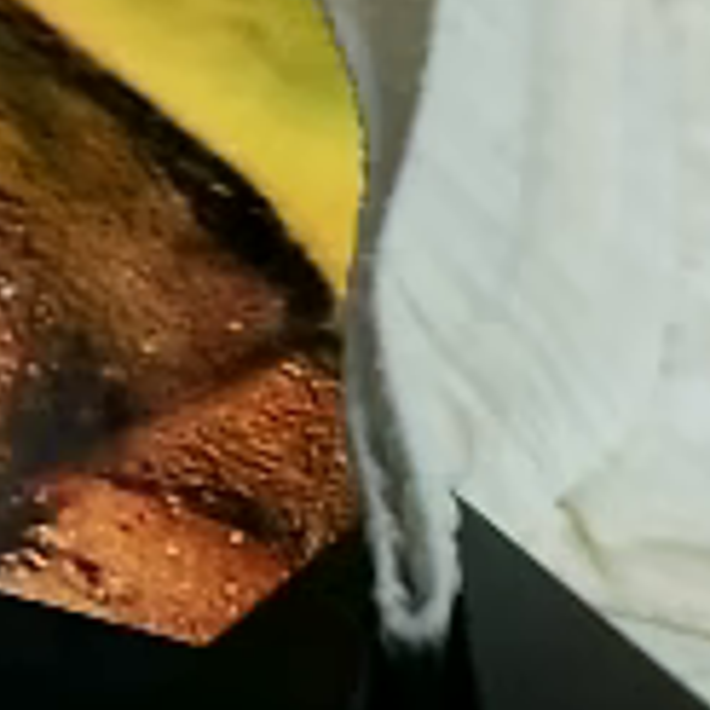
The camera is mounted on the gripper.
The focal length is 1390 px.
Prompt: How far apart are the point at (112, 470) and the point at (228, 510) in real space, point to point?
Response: Close to 2.7 centimeters.

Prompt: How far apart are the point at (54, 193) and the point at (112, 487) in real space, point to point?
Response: Close to 6.5 centimeters.

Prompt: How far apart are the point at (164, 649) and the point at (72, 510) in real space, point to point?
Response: Close to 3.7 centimeters.

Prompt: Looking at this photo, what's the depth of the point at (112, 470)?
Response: Maybe 30.6 centimeters.

